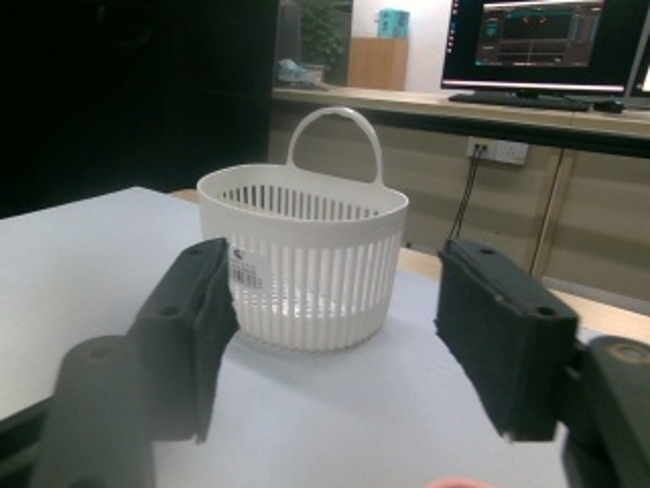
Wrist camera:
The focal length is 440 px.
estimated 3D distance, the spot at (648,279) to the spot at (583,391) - 1.512 metres
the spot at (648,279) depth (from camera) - 1.300 metres
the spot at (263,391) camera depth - 0.273 metres
